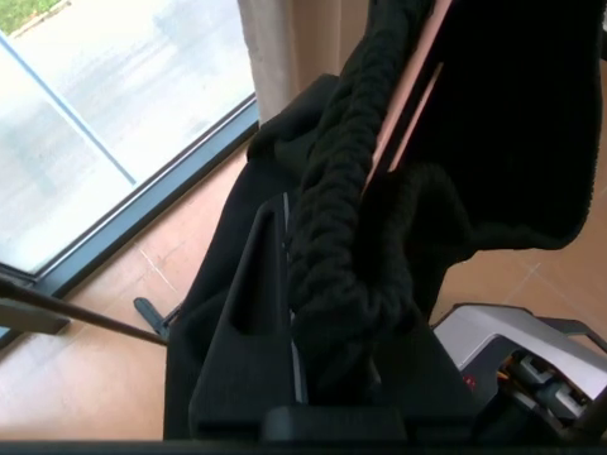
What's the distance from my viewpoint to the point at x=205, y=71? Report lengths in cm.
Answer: It's 117.7cm away.
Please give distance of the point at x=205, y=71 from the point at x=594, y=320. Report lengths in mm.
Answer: It comes to 1341mm.
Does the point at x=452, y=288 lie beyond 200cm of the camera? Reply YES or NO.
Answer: NO
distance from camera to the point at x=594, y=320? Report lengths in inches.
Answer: 49.2in.
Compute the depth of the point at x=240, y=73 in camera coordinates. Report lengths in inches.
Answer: 50.4in from the camera.
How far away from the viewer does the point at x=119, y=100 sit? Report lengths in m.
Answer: I'd say 1.048m.
